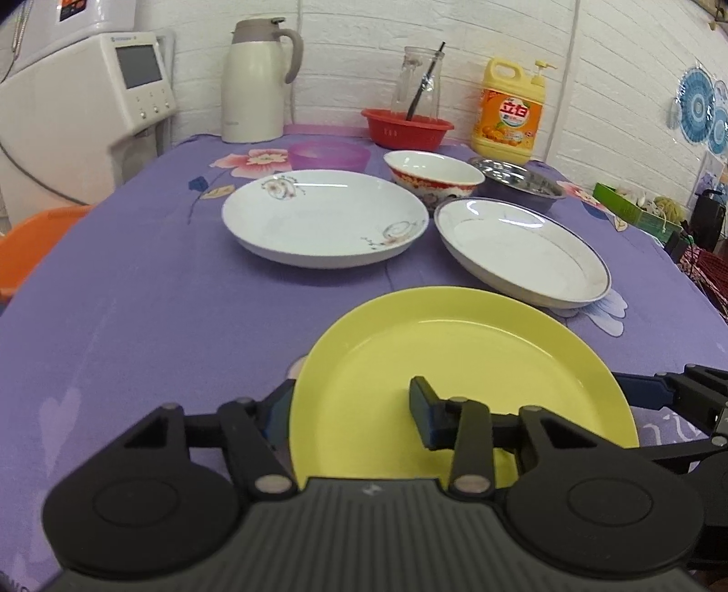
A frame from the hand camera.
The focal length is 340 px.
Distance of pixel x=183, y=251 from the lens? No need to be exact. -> 10 inches
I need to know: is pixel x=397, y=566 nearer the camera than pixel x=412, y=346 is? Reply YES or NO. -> YES
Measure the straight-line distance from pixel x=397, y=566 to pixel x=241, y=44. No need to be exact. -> 28 inches
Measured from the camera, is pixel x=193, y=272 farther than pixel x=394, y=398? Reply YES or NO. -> YES
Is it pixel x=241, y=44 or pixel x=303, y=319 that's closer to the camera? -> pixel x=303, y=319
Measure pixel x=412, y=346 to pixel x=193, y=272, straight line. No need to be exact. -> 7 inches
